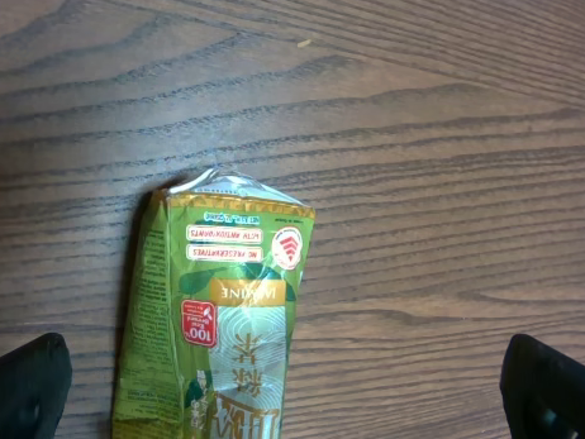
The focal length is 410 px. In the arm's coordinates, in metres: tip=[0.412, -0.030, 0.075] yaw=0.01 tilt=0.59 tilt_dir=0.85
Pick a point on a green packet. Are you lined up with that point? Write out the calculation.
Green packet: pixel (224, 235)
Going straight down, the gripper lands at: (226, 315)
Offset right in the picture ≈ -0.001 m
Offset up in the picture ≈ 0.026 m
Picture right, in the arm's axes = (cos(yaw), sin(yaw)) = (cos(0.01), sin(0.01)) = (1.000, 0.010)
Picture up, in the arm's axes = (-sin(yaw), cos(yaw)) = (-0.010, 1.000)
Move = offset right × picture right + offset up × picture up = -0.001 × (1.000, 0.010) + 0.026 × (-0.010, 1.000) = (-0.001, 0.026) m
Goal = tip + move = (0.412, -0.030) + (-0.001, 0.026) = (0.411, -0.004) m
Distance to move = √((-0.001)² + 0.026²) = 0.026 m
Lined up (within 0.02 m)? 0.026 ≥ 0.02, so no
